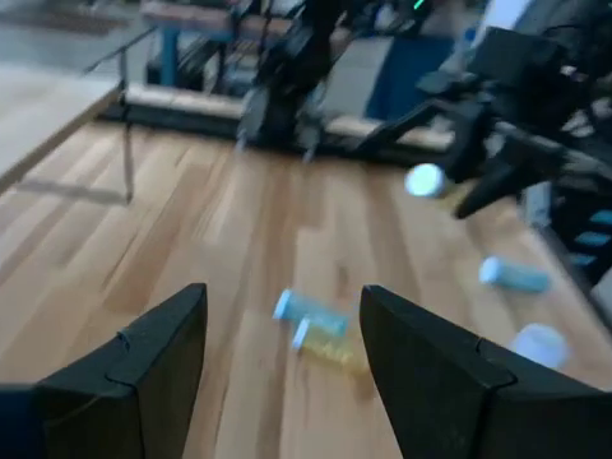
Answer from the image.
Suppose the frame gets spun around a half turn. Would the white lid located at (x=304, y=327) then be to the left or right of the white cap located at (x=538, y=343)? right
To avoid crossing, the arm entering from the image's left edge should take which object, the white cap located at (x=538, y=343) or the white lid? the white lid
